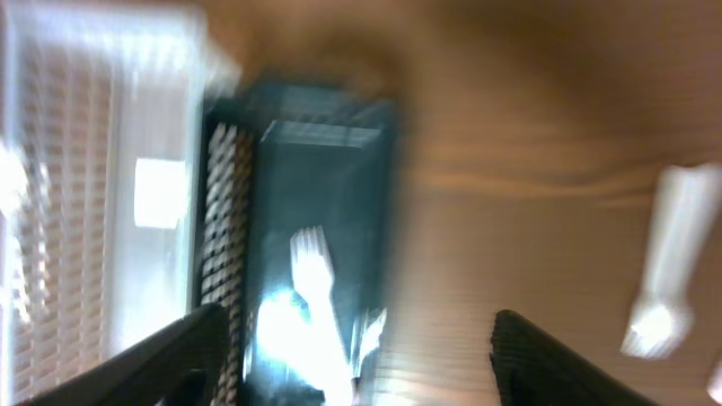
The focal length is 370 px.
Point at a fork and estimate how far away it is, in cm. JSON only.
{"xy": [690, 185], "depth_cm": 28.4}
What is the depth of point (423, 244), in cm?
30.1
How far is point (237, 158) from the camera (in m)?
0.265
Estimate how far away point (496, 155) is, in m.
0.291
